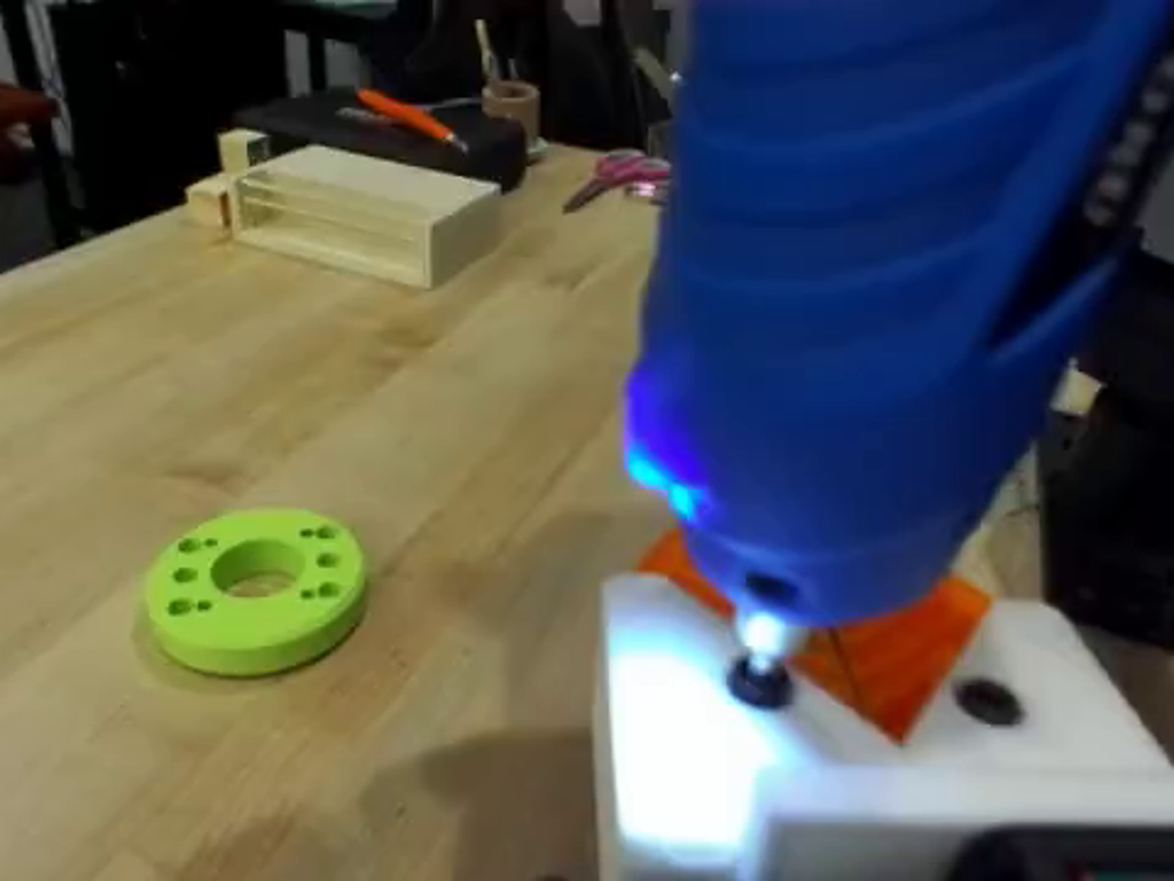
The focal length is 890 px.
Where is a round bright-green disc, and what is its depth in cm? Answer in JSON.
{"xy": [231, 635], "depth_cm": 34.4}
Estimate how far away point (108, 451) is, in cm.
47.1
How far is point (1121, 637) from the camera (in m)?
0.41
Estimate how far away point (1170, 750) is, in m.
0.36
